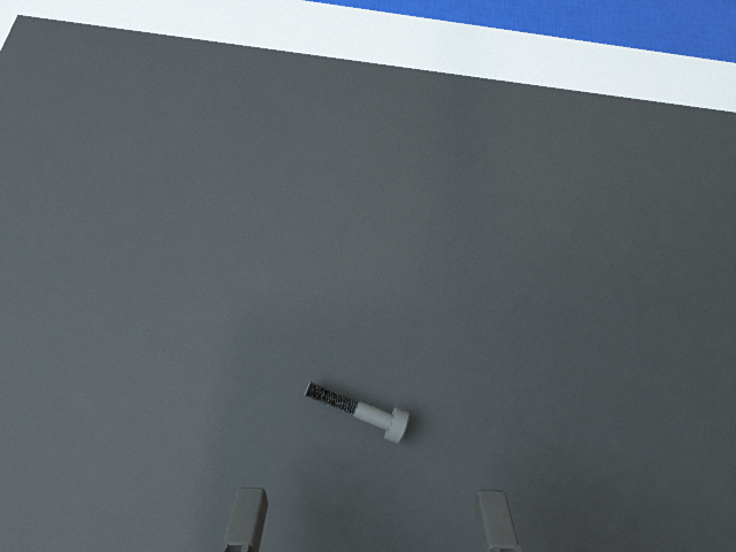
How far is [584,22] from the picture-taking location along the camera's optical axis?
1098mm

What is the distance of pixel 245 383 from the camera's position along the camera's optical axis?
0.16 m

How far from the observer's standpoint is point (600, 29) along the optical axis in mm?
1095

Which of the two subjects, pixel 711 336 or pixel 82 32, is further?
pixel 82 32

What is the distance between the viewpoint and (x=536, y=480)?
159mm

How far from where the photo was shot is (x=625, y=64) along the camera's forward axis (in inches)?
9.13

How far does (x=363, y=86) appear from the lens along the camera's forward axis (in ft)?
0.69

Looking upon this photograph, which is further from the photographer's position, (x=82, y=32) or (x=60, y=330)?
(x=82, y=32)

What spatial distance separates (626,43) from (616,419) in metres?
1.23

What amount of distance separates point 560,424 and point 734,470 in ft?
0.22

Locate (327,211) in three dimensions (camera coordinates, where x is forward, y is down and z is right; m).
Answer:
(0.188, -0.027, -0.017)

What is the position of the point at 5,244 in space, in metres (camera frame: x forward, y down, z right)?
(0.171, -0.012, -0.140)

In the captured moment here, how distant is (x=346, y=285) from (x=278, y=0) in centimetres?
15.6

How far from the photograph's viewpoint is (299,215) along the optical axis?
18.6 centimetres

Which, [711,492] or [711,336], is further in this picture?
[711,336]

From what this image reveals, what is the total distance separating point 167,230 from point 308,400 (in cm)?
8.9

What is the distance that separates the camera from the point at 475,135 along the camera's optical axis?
208mm

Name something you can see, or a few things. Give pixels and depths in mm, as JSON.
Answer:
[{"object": "bolt", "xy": [363, 412], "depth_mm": 153}]
